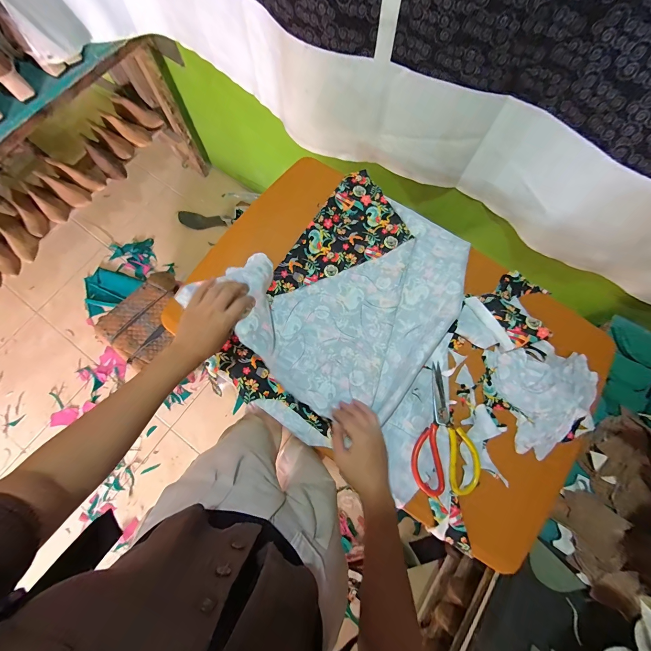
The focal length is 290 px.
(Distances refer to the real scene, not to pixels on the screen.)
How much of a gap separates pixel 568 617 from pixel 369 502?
0.48 metres

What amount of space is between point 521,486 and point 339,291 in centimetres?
45.9

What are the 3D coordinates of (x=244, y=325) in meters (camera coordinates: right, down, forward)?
(-0.124, 0.000, 0.449)

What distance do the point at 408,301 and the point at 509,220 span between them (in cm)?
36.7

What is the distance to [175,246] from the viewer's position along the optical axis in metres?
1.33

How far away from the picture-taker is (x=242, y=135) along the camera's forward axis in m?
1.18

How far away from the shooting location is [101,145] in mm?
1132

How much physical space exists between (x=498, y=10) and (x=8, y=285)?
1779 mm

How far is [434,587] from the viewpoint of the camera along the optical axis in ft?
2.86

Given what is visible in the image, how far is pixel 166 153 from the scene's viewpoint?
1.38 m

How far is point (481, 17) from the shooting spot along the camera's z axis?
42.1 centimetres

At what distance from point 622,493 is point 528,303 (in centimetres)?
40.1

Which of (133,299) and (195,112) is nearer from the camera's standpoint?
(133,299)

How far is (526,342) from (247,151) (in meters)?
1.25

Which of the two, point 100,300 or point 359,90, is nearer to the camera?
point 359,90

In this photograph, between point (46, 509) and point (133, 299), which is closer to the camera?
point (46, 509)

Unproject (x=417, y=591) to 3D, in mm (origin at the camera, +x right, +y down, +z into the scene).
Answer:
(304, 880, 972)

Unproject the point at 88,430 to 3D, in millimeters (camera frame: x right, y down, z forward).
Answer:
(-265, 118, 329)

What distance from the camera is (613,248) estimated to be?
1.895 ft

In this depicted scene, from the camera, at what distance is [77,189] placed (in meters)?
1.12

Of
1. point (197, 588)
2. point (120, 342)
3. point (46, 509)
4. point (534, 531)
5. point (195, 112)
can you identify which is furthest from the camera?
point (195, 112)

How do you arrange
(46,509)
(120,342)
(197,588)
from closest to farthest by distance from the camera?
1. (197,588)
2. (46,509)
3. (120,342)

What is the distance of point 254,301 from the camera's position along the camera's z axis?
0.48m
